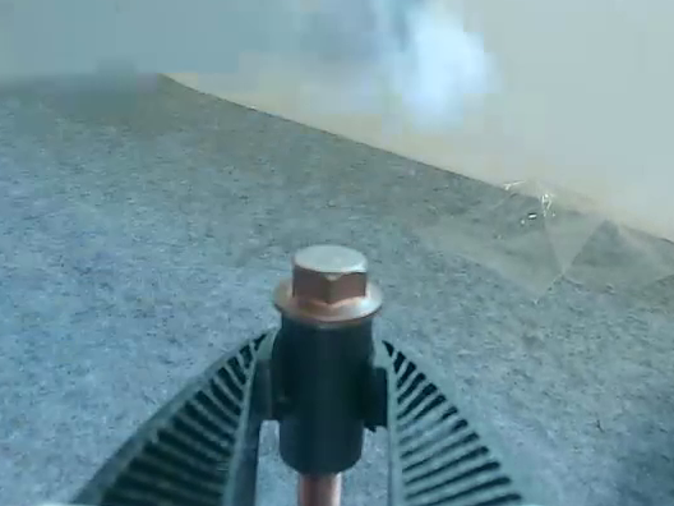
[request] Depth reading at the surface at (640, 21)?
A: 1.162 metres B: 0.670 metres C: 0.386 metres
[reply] C
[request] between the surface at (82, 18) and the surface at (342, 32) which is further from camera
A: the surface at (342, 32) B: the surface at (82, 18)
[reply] B
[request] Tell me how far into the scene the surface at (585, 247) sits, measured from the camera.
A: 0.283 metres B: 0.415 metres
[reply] B
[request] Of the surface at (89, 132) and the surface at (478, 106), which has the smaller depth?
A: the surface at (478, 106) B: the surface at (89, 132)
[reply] A
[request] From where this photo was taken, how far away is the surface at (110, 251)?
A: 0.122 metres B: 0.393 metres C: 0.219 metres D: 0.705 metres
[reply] B
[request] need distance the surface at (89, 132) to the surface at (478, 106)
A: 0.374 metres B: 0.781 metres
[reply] A
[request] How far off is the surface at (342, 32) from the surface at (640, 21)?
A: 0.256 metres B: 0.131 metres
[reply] A
